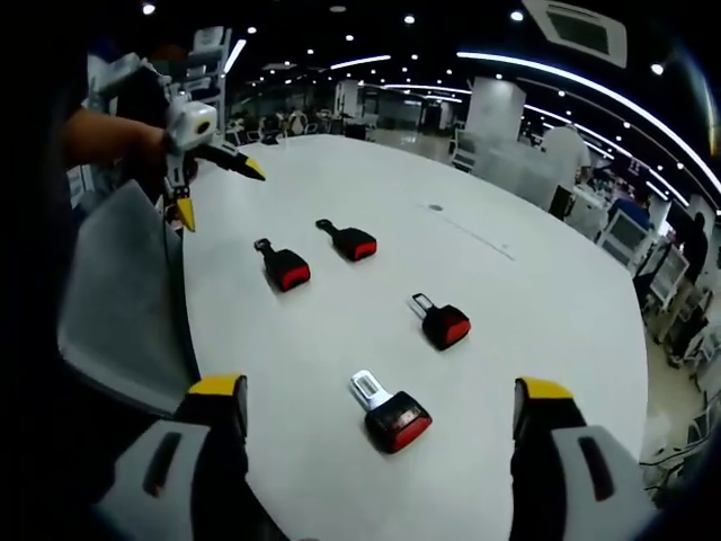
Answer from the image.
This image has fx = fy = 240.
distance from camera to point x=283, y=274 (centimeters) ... 30.4
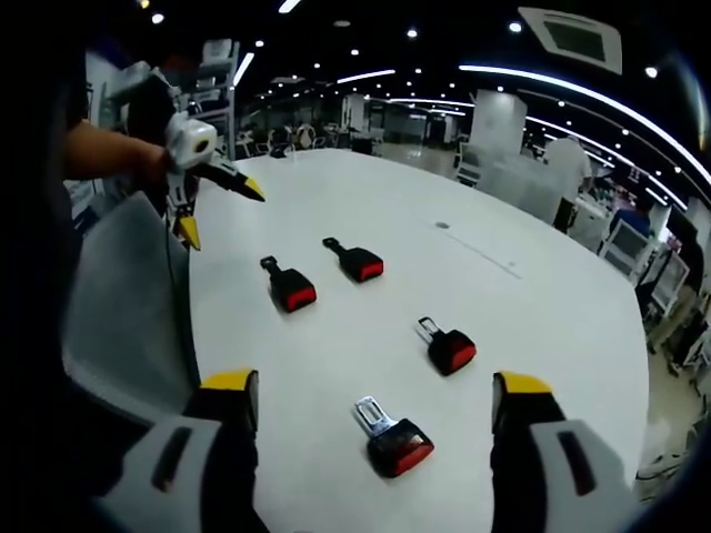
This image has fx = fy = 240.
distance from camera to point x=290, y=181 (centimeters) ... 86.0
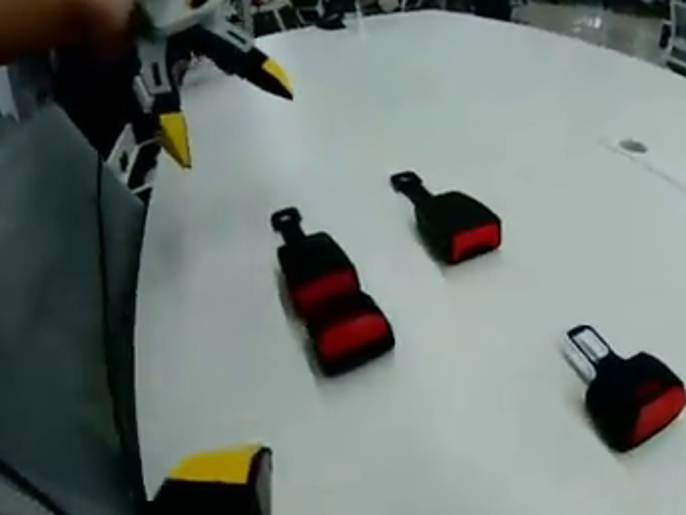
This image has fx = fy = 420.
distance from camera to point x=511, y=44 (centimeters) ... 97.3
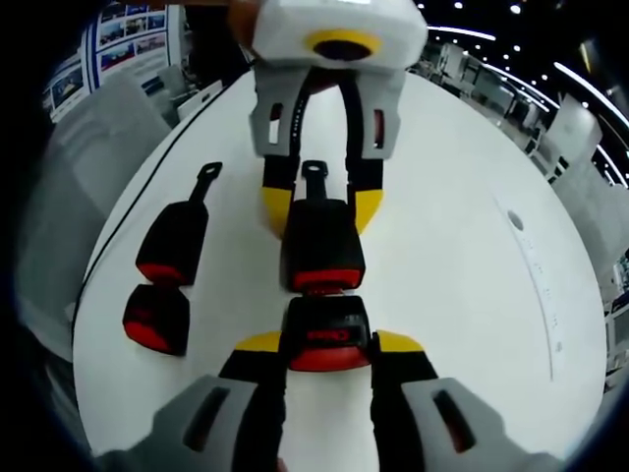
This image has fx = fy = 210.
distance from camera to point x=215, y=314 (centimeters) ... 13.0
